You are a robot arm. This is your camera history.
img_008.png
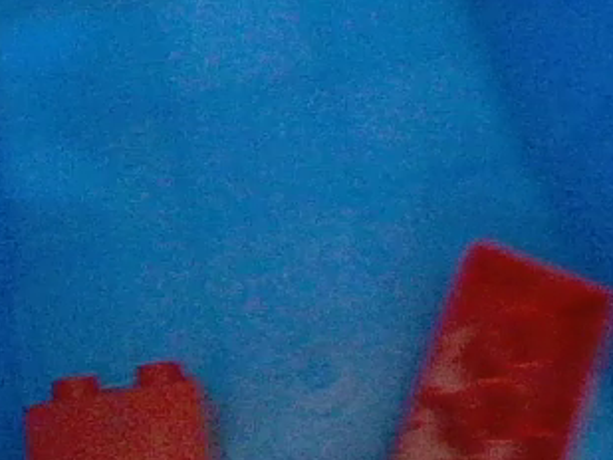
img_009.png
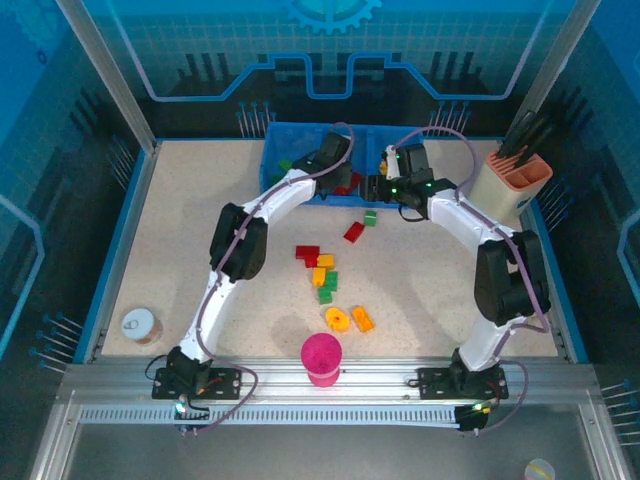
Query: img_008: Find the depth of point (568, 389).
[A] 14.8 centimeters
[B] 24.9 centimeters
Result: A
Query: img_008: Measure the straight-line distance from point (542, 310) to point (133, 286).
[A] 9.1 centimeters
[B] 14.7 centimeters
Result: A
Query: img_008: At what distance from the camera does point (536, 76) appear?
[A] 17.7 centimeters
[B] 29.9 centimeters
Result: A
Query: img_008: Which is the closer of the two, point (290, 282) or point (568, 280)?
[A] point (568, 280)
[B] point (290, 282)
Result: A
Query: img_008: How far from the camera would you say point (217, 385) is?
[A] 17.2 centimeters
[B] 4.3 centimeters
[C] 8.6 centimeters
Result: A
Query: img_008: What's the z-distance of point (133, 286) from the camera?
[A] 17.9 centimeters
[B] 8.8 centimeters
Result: A
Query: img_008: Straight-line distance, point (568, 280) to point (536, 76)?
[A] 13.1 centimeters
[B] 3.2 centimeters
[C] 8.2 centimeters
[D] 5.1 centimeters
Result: D
